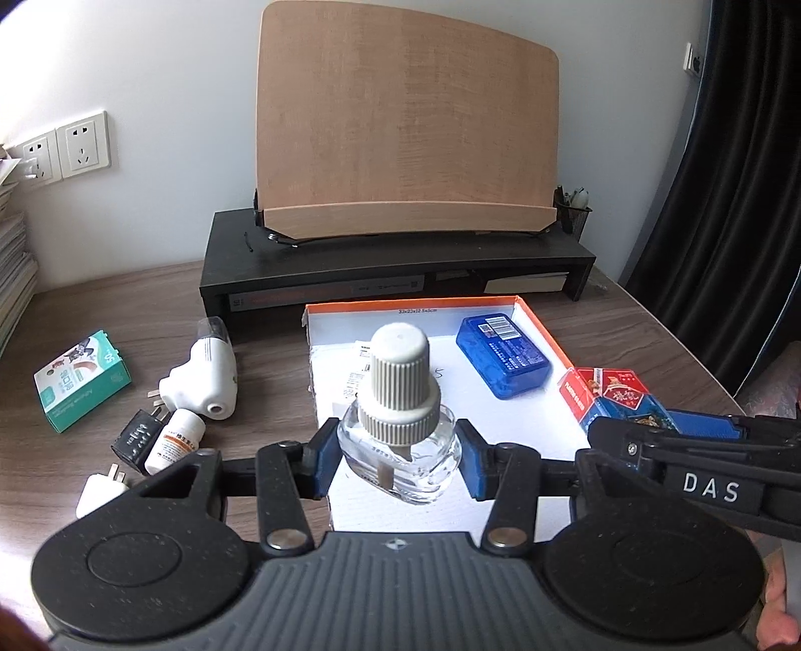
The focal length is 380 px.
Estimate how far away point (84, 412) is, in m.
0.26
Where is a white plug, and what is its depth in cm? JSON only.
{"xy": [100, 493], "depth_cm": 18.8}
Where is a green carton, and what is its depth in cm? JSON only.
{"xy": [83, 380], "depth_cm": 25.5}
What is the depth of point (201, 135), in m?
0.39
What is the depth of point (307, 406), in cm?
31.6
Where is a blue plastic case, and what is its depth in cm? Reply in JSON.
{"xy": [503, 355], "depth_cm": 34.3}
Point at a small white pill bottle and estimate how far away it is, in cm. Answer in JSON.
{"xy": [175, 440], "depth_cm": 23.5}
